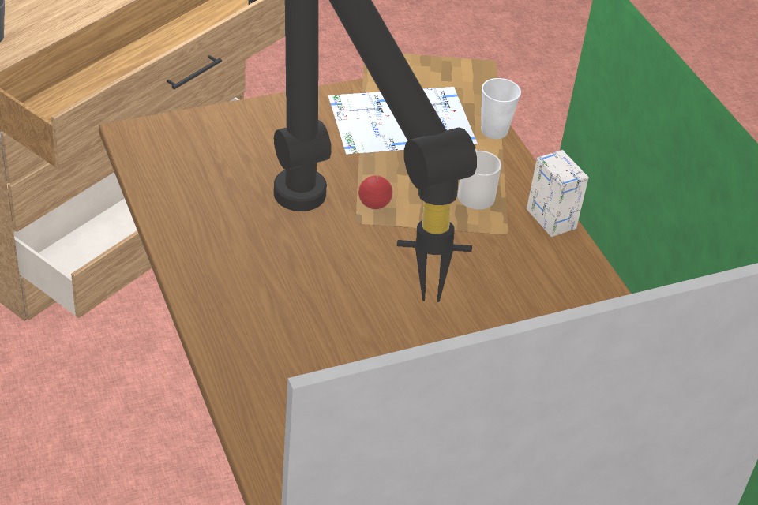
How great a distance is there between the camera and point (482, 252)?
9.192ft

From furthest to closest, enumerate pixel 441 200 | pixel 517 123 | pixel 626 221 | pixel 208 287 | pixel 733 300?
pixel 517 123, pixel 626 221, pixel 208 287, pixel 441 200, pixel 733 300

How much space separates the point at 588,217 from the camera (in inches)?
140.53

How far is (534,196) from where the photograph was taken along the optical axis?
2867 mm

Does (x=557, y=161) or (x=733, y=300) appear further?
(x=557, y=161)

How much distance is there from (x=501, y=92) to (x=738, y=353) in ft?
3.459

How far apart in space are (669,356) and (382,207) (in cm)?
89.2

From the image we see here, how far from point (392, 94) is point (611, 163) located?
1.251m

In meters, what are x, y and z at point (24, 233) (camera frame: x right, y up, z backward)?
(-0.944, 0.052, -3.683)

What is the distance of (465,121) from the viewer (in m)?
3.110

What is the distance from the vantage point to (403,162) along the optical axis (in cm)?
298.9

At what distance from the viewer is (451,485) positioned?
2137 millimetres

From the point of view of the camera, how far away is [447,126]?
3.090m

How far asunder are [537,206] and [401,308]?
40.3cm

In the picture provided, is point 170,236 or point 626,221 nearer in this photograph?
point 170,236

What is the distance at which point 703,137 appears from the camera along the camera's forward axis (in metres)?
2.999

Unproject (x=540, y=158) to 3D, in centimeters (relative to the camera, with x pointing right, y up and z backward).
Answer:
(32.8, 19.0, -280.8)
